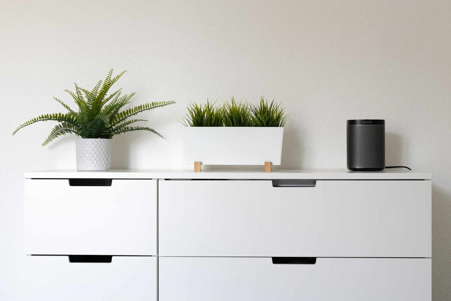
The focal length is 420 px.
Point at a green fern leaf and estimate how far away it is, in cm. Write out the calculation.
Pixel: (52, 117)
Opposite edges: (12, 132), (76, 116)
Size in the image = √((76 − 12)² + (132 − 116)²) = 66 px
Actual size ≈ 20.8 cm
Depth = focal length × actual size ÷ size in the image = 420 × 20.8 ÷ 66 = 132.4 cm
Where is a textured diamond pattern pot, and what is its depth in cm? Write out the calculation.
Pixel: (93, 153)
Opposite edges: (75, 153), (110, 155)
Size in the image = √((110 − 75)² + (155 − 153)²) = 35 px
Actual size ≈ 10.9 cm
Depth = focal length × actual size ÷ size in the image = 420 × 10.9 ÷ 35 = 130.8 cm
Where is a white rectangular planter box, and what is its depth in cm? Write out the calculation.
Pixel: (232, 145)
Opposite edges: (184, 145), (281, 145)
Size in the image = 281 − 184 = 97 px
Actual size ≈ 30.1 cm
Depth = focal length × actual size ÷ size in the image = 420 × 30.1 ÷ 97 = 130.3 cm
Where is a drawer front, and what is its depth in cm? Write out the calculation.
Pixel: (295, 218)
Opposite edges: (160, 218), (429, 218)
Size in the image = 429 − 160 = 269 px
Actual size ≈ 78.0 cm
Depth = focal length × actual size ÷ size in the image = 420 × 78.0 ÷ 269 = 121.8 cm
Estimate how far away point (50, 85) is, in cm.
149.1
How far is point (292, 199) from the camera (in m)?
1.218
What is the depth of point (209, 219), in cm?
121.7
